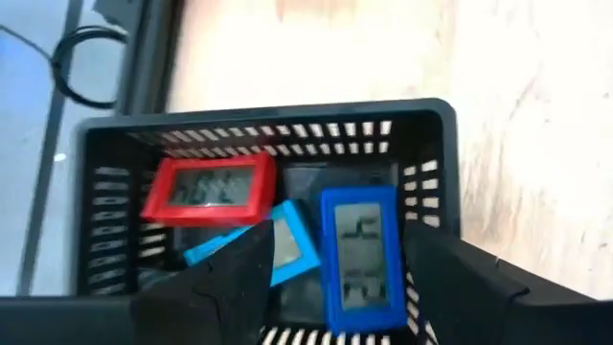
1. Q: distance between the red rectangle seen at (208, 188) and the blue rectangle seen at (361, 258)? Round it.
About 8 centimeters
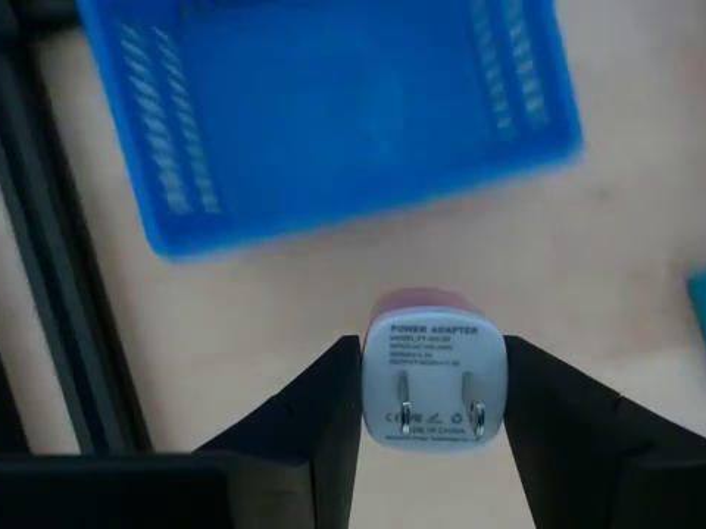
2. Q: distance between pixel (602, 398) and the white power adapter seen at (433, 381)? Round it.
About 3 centimeters
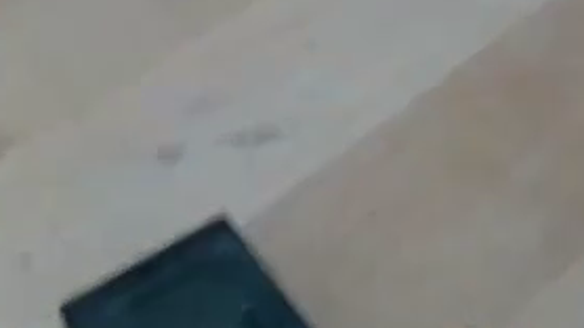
3. Q: distance between pixel (175, 297) and pixel (47, 66)? Round it.
About 8 centimeters
